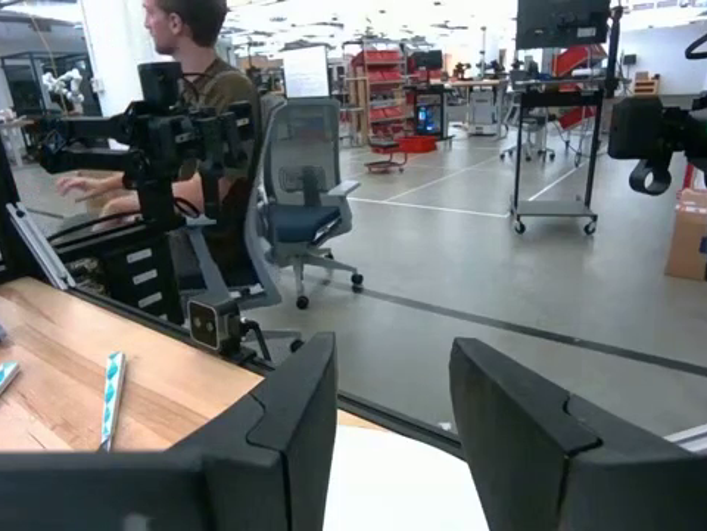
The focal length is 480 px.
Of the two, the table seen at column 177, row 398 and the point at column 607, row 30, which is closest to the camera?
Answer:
table seen at column 177, row 398
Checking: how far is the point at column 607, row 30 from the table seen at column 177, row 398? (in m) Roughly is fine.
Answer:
4.0
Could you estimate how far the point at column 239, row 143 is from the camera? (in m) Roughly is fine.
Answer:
0.8
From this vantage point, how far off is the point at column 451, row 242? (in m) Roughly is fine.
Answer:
3.3
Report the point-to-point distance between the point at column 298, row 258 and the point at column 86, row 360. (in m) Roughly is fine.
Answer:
2.3
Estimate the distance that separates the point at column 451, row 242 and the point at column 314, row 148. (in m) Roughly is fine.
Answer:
1.2
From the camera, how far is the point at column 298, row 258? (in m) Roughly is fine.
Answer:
2.8
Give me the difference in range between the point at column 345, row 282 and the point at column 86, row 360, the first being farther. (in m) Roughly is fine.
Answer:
2.3
